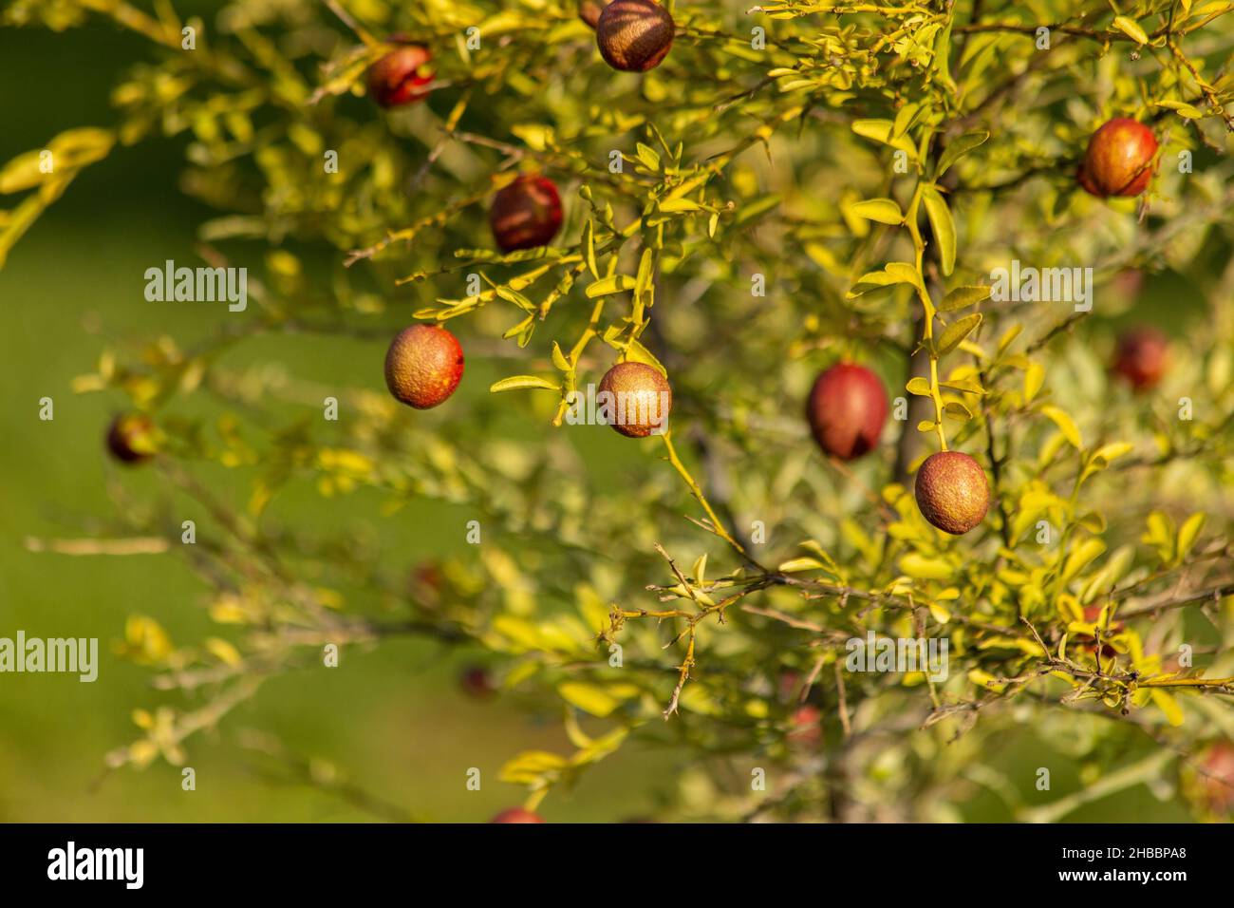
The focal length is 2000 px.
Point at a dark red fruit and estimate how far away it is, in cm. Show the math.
Position in the image: (847, 410)
Edge pixels: (846, 460), (850, 364)
Apparent span = √((850 - 846)² + (460 - 364)²) = 96 px
Physical span ≈ 3.5 cm
Distance = focal length × physical span / apparent span = 2000 × 3.5 / 96 = 72.9 cm
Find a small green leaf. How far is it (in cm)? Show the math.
Position in the image: (941, 226)
Edge pixels: (930, 185), (951, 271)
Apparent span = √((951 - 930)² + (271 - 185)²) = 89 px
Physical span ≈ 2.7 cm
Distance = focal length × physical span / apparent span = 2000 × 2.7 / 89 = 60.7 cm
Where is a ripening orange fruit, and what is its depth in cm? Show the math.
Position in the image: (423, 366)
Edge pixels: (410, 406), (437, 325)
Apparent span = √((437 - 410)² + (406 - 325)²) = 85 px
Physical span ≈ 2.6 cm
Distance = focal length × physical span / apparent span = 2000 × 2.6 / 85 = 61.2 cm
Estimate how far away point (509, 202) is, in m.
0.676
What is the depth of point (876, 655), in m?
0.687
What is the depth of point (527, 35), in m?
0.686
